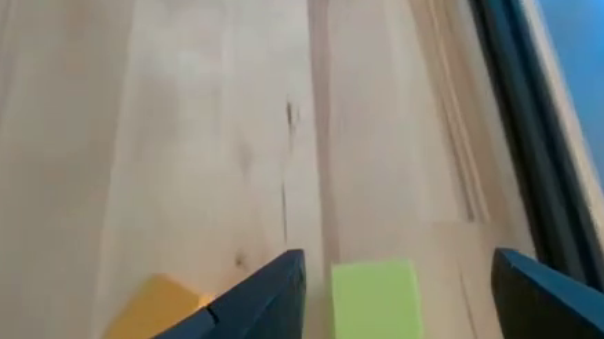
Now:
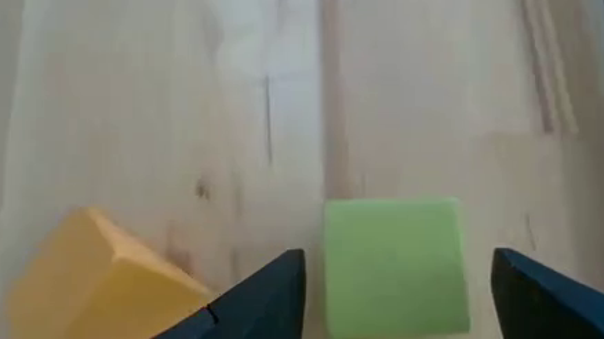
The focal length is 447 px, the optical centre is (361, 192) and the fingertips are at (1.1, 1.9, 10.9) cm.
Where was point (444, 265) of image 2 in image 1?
[406, 302]
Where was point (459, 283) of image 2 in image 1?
[415, 313]
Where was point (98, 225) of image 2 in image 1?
[170, 285]
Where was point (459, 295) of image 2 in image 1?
[415, 320]
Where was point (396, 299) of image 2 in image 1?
[377, 323]
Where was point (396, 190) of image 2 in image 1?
[372, 258]
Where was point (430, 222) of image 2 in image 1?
[396, 275]
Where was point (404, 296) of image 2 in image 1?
[382, 322]
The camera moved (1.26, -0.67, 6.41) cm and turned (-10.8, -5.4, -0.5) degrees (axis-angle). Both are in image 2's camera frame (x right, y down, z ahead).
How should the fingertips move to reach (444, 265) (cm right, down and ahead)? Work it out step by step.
Same point in image 1: (406, 302)
Lens distortion: small
With the camera's turn undone = (406, 302) rotated by (10.8, 5.4, 0.5) degrees = (447, 217)
Disparity in y = 217 - 265 = -48 px
Pixels from centre = 217 - 192 = 25 px
Depth = (focal length * move down - pixels from centre * move ahead) / disparity = (447 * (-0.67) - 25 * 6.41) / (-48) = (-299.49 - 160.25) / (-48) = -459.74 / (-48) = 9.6 cm
Right of the camera = (x - centre x) * depth / focal length = (444 - 361) * 9.6 / 447 = 1.8 cm
Down from the camera = (y - centre y) * depth / focal length = (265 - 192) * 9.6 / 447 = 1.6 cm
Offset = (right, down, depth) - fingertips = (1.8, 1.6, 9.6) - (1.1, 1.9, 10.9) = (0.7, -0.3, -1.3) cm
Between the fingers? yes
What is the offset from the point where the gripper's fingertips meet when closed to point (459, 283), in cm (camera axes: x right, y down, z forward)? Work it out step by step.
Same point in image 1: (415, 313)
Lens distortion: small
With the camera's turn undone = (415, 313) rotated by (10.8, 5.4, 0.5) degrees = (455, 228)
Disparity in y = 228 - 283 = -55 px
Pixels from centre = 228 - 192 = 36 px
Depth = (focal length * move down - pixels from centre * move ahead) / disparity = (447 * (-0.67) - 36 * 6.41) / (-55) = (-299.49 - 230.76) / (-55) = -530.25 / (-55) = 9.6 cm
Right of the camera = (x - centre x) * depth / focal length = (459 - 361) * 9.6 / 447 = 2.1 cm
Down from the camera = (y - centre y) * depth / focal length = (283 - 192) * 9.6 / 447 = 2.0 cm
Offset = (right, down, depth) - fingertips = (2.1, 2.0, 9.6) - (1.1, 1.9, 10.9) = (1.0, 0.1, -1.3) cm
Between the fingers? yes
